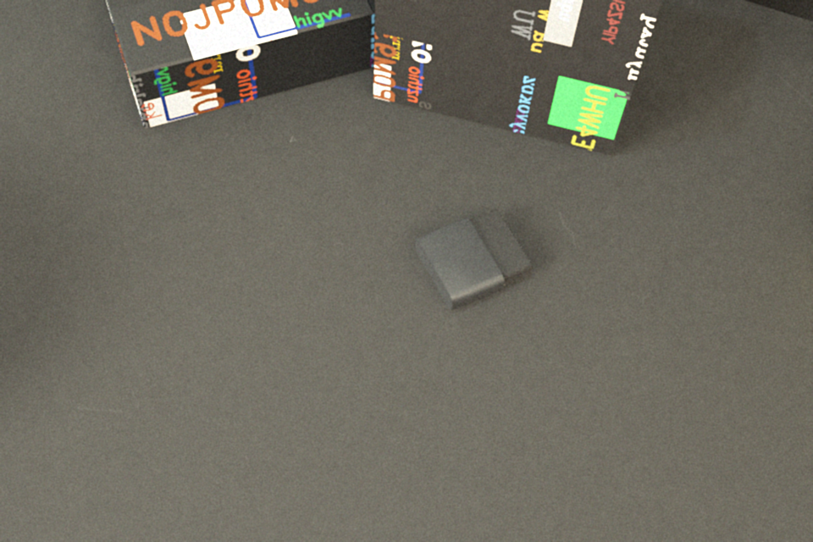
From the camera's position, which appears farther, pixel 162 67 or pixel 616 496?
pixel 162 67

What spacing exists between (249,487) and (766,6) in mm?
266

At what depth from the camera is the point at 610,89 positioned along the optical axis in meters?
0.37

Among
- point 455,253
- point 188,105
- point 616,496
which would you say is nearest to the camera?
point 616,496

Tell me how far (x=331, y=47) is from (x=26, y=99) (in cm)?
10.9

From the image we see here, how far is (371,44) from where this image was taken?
402 millimetres

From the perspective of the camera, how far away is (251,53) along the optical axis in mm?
384

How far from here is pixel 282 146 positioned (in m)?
0.40

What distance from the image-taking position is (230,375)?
353mm

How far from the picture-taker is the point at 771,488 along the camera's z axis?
34.2 cm

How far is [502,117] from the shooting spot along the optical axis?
1.302 ft

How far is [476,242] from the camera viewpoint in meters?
0.37

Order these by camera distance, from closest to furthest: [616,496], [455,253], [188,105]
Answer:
[616,496] → [455,253] → [188,105]

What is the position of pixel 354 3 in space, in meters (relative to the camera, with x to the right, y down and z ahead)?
(-0.018, -0.091, 0.390)

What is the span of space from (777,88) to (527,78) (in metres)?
0.10

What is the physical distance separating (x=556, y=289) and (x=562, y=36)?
0.08 metres

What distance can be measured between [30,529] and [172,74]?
5.96 inches

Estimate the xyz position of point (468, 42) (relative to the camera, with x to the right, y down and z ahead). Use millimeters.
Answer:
(20, -74, 369)

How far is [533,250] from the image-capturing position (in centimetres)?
37.9

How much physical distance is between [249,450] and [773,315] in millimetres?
173

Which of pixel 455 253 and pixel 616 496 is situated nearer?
pixel 616 496

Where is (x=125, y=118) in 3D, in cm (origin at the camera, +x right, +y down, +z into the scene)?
(-9.8, -5.4, 40.0)
